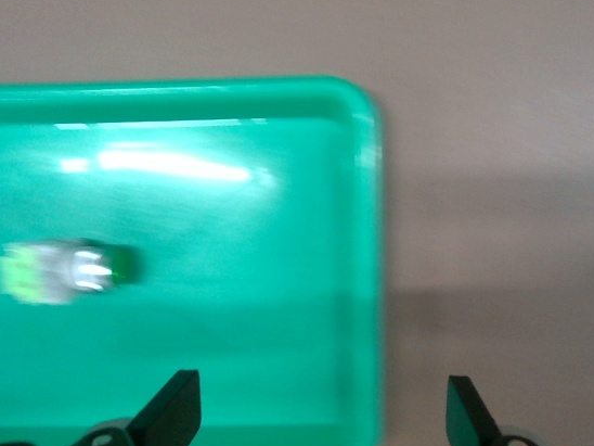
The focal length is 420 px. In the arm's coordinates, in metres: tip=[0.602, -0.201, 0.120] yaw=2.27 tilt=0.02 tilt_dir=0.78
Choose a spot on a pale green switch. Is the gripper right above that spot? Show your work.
Pale green switch: pixel (65, 270)
Spot straight below the gripper: (335, 313)
Error right in the image ≈ -0.163 m
Error up in the image ≈ 0.038 m
Image right, in the arm's axes = (cos(yaw), sin(yaw)) = (cos(2.27), sin(2.27)) = (-0.644, 0.765)
Image up, in the arm's axes = (-sin(yaw), cos(yaw)) = (-0.765, -0.644)
Move = error right × image right + error up × image up = -0.163 × (-0.644, 0.765) + 0.038 × (-0.765, -0.644) = (0.076, -0.149) m
Target = tip + move = (0.602, -0.201) + (0.076, -0.149) = (0.678, -0.350) m
Distance to move = √(0.076² + (-0.149)²) = 0.167 m
Lined up (within 0.02 m)? 0.167 ≥ 0.02, so no
